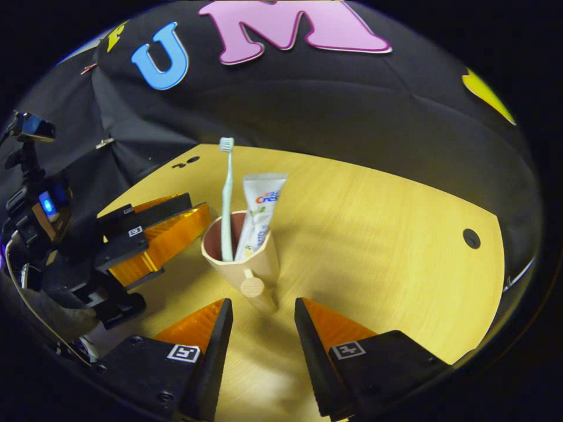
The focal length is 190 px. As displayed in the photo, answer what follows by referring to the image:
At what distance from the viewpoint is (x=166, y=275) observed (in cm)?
24.9

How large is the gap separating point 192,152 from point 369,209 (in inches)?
28.69

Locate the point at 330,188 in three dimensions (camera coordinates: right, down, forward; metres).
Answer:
(0.099, -0.051, 0.368)

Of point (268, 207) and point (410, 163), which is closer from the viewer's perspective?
point (268, 207)

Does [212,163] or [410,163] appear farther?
[212,163]

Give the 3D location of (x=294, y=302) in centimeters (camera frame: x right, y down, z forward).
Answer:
(1.8, 12.5, 20.4)

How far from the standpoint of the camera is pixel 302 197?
35.8 cm

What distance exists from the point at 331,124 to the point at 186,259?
1.374 feet

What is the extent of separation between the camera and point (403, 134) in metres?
0.29

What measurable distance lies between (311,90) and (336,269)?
1.232 feet

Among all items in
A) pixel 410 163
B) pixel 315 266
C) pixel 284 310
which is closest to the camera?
pixel 284 310

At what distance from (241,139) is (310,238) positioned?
467mm

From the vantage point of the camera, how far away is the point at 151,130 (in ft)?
2.29

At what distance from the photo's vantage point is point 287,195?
369mm

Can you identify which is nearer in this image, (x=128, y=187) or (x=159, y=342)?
(x=159, y=342)

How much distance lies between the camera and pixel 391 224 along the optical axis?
0.28 m

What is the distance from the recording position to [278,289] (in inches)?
8.65

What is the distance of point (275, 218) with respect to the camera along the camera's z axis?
0.33 meters

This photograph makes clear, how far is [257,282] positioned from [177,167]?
64.0cm

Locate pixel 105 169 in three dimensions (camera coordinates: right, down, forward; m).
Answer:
(-0.938, -0.276, 0.662)

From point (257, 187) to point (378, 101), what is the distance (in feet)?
1.02

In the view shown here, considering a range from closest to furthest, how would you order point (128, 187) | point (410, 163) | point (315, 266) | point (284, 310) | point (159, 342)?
point (159, 342) → point (284, 310) → point (315, 266) → point (410, 163) → point (128, 187)

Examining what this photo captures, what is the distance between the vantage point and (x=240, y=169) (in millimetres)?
484
